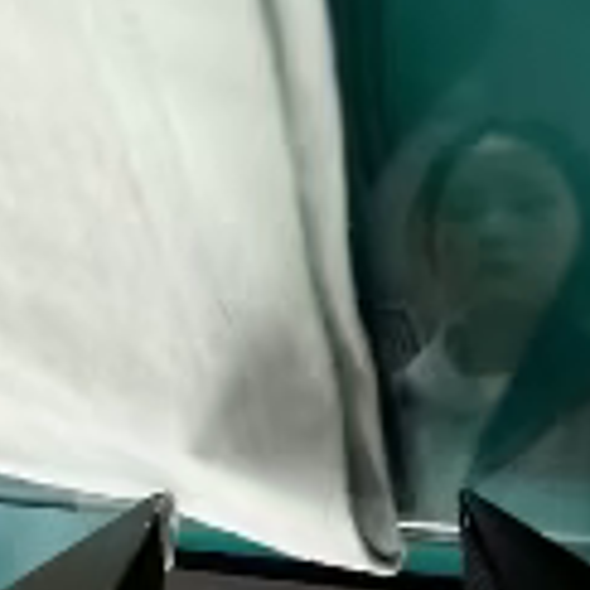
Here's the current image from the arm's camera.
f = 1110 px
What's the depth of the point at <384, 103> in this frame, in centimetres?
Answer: 12.6
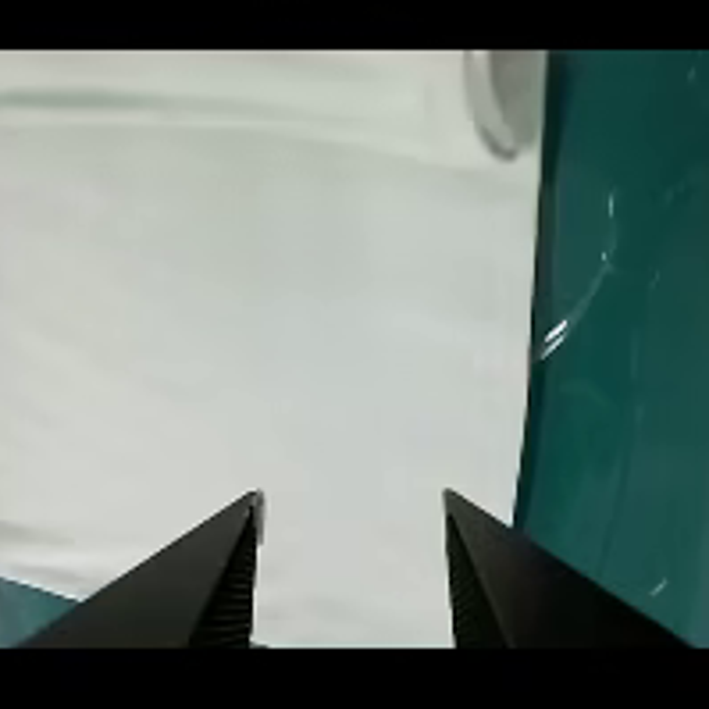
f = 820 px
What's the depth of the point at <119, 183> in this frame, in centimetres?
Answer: 30.1
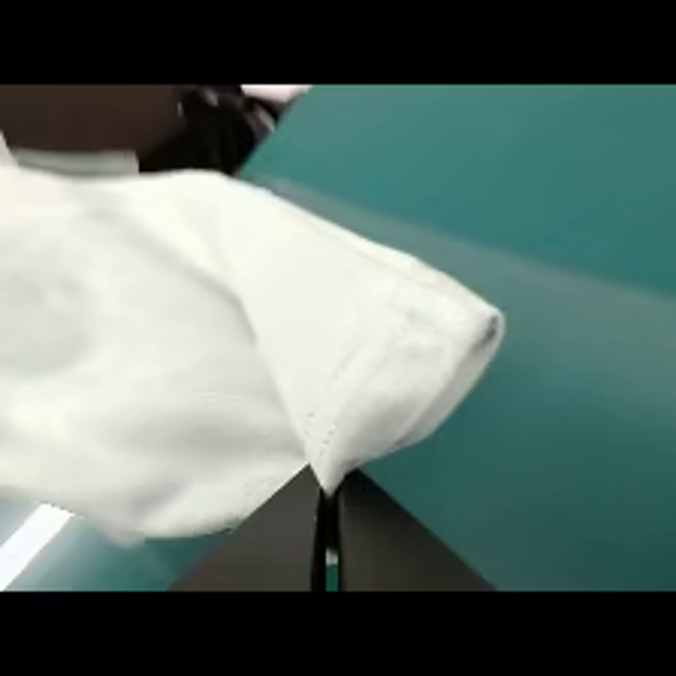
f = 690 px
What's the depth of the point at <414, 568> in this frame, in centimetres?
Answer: 10.8
